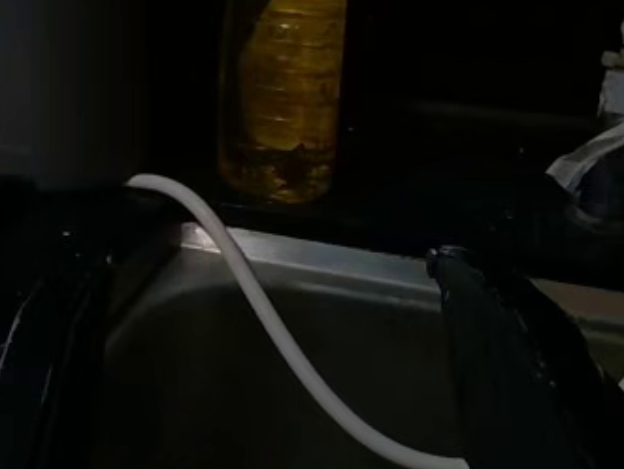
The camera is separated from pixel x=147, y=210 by forty-eight centimetres.
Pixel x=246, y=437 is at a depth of forty-nine centimetres.
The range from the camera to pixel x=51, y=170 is forty-seven centimetres.
